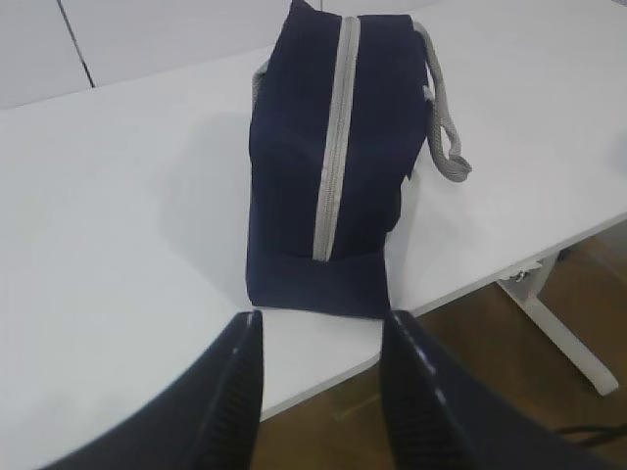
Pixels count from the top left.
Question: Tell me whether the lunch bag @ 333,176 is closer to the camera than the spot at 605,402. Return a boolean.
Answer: true

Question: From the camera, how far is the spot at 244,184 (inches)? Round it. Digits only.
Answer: 23

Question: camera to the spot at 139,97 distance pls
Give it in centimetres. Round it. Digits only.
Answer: 74

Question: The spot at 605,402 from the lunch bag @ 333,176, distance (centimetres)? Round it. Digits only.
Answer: 118

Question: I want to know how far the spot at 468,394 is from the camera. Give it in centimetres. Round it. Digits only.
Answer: 8

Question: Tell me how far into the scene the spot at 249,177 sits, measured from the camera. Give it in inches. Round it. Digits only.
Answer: 24

